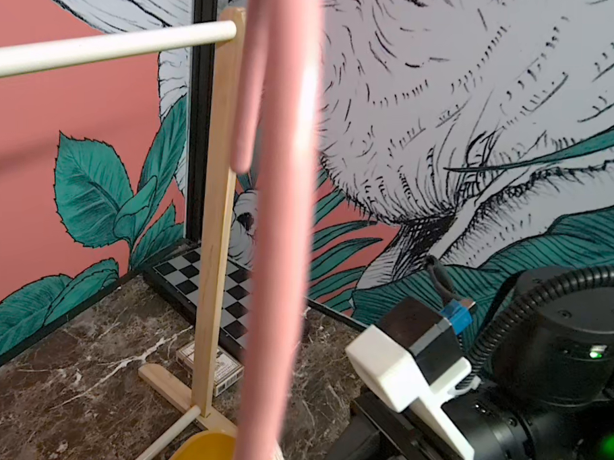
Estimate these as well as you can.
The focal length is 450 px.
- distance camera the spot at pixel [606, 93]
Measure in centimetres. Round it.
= 62
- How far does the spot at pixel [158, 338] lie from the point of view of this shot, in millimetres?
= 686
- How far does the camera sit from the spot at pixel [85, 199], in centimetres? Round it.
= 70
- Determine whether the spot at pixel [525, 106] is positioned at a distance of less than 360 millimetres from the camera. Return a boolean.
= false
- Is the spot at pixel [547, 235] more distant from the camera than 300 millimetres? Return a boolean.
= true
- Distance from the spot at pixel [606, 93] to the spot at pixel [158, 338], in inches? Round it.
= 26
